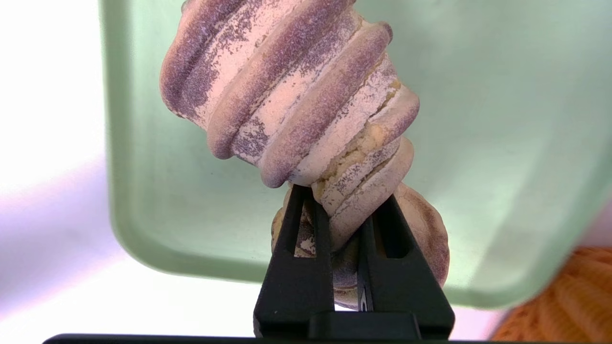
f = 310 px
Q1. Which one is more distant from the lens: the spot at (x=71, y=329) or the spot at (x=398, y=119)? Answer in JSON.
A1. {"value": "spot at (x=71, y=329)"}

